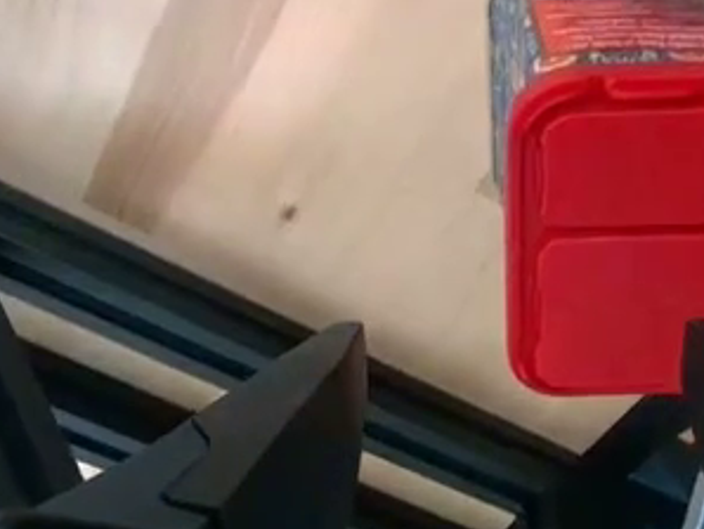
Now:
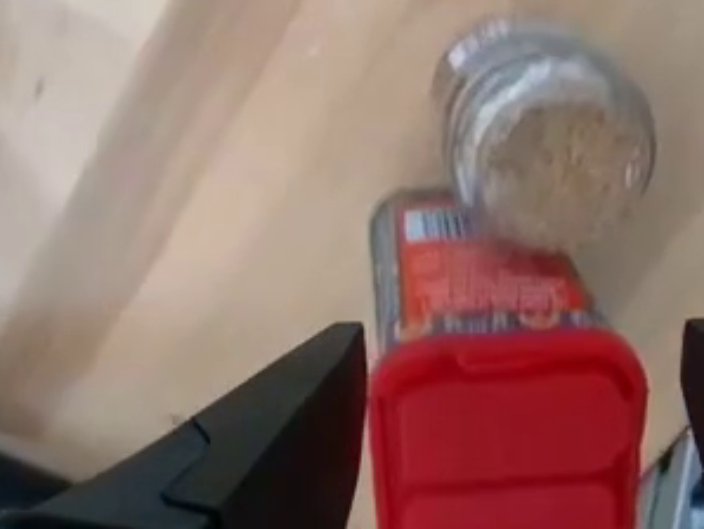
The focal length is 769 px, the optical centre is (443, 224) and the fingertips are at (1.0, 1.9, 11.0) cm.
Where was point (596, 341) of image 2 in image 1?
out of view
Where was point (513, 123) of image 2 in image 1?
out of view
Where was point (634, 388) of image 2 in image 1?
out of view
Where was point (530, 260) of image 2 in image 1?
[674, 16]
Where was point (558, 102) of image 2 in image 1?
out of view
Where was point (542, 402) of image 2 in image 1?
[694, 137]
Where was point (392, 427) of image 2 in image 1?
[532, 160]
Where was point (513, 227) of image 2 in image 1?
out of view
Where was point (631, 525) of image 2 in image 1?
out of view
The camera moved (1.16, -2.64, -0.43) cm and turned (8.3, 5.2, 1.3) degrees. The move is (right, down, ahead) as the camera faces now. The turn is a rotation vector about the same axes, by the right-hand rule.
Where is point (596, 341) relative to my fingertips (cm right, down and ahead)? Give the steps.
Same point in image 1: out of view, so can't triangulate
Depth: about 12.7 cm
Right of the camera = (x - centre x) * depth / focal length = (596 - 443) * 12.7 / 769 = 2.5 cm
Down from the camera = (y - centre y) * depth / focal length = (341 - 224) * 12.7 / 769 = 1.9 cm
From the fingertips = (right, down, depth) - fingertips = (2.5, 1.9, 12.7) - (1.0, 1.9, 11.0) = (1.5, 0.0, 1.7) cm
Between the fingers? no
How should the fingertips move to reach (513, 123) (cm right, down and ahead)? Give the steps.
Same point in image 1: out of view, so can't triangulate
Depth: about 13.3 cm
Right of the camera = (x - centre x) * depth / focal length = (513 - 443) * 13.3 / 769 = 1.2 cm
Down from the camera = (y - centre y) * depth / focal length = (123 - 224) * 13.3 / 769 = -1.7 cm
From the fingertips = (right, down, depth) - fingertips = (1.2, -1.7, 13.3) - (1.0, 1.9, 11.0) = (0.2, -3.6, 2.3) cm
Between the fingers? no
